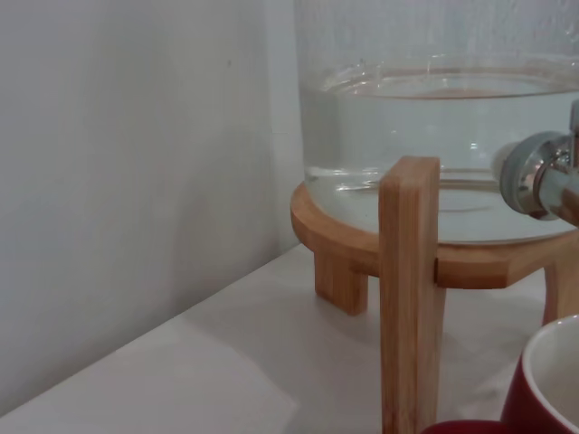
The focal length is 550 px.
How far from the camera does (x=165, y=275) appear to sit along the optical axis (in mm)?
377

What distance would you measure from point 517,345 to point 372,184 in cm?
15.6

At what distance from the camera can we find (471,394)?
0.291m

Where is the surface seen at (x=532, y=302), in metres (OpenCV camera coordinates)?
(0.165, 0.055, 0.368)

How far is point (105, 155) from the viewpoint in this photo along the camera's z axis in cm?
32.2

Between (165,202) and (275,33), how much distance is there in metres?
0.148

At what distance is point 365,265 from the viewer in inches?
8.92

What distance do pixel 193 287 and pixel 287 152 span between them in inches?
5.17

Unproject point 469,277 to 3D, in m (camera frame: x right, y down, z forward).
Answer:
(0.071, 0.022, 0.212)

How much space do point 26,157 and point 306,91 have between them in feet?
0.488

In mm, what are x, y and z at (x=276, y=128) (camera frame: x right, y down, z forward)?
(-5, -70, 426)

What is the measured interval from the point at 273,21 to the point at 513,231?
0.248 meters

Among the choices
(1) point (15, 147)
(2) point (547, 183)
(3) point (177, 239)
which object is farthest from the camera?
(3) point (177, 239)

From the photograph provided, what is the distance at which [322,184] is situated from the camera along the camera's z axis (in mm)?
272

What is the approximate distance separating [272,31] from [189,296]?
20.0cm

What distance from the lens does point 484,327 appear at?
1.133ft

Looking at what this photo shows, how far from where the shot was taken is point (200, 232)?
39.2cm

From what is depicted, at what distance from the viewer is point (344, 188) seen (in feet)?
0.847

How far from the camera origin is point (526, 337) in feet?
1.096

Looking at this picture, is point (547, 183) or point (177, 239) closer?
point (547, 183)

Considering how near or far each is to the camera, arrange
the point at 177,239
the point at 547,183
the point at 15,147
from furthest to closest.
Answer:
the point at 177,239 > the point at 15,147 > the point at 547,183

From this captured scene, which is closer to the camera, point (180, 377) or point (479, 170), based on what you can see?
point (479, 170)
